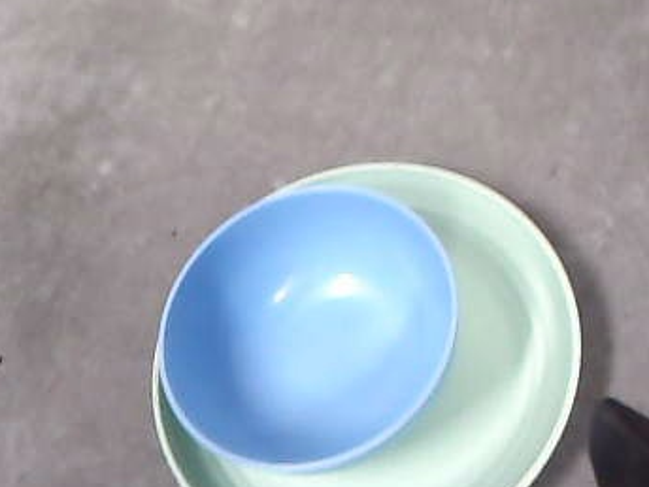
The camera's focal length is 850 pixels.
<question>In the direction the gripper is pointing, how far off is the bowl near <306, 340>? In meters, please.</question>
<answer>0.266</answer>
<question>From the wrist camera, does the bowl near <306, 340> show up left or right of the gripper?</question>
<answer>right</answer>
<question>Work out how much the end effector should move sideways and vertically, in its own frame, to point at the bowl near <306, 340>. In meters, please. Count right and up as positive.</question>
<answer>(0.014, -0.133)</answer>
